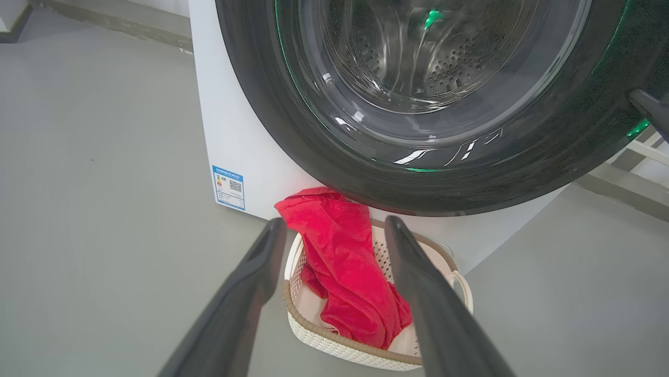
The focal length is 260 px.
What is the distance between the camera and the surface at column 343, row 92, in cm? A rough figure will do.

That's 38 centimeters.

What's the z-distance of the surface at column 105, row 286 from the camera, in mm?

Its depth is about 427 millimeters.

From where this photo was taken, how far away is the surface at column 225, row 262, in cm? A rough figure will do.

About 51 centimeters from the camera.

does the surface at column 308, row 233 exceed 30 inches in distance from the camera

No

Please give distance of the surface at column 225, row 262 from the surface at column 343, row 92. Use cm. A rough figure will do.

Straight line: 40 centimeters.

